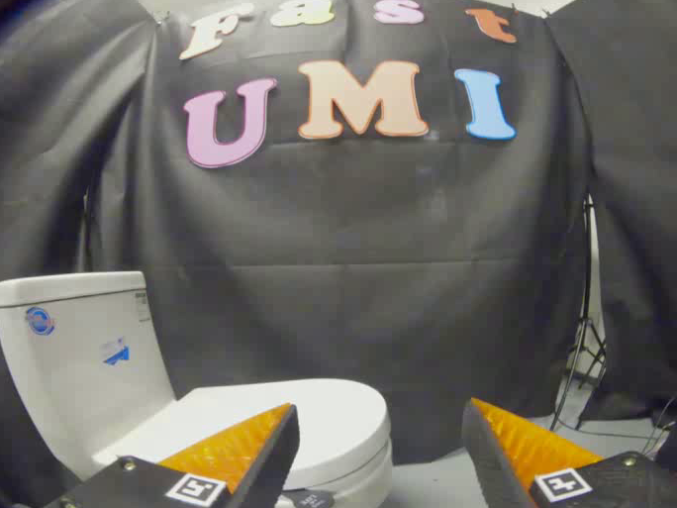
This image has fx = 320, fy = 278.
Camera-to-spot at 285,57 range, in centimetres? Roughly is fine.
approximately 88 cm
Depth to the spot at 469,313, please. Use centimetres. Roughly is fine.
approximately 80 cm
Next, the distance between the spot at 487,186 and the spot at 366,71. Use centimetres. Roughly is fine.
approximately 55 cm
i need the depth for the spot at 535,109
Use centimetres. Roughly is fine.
approximately 81 cm
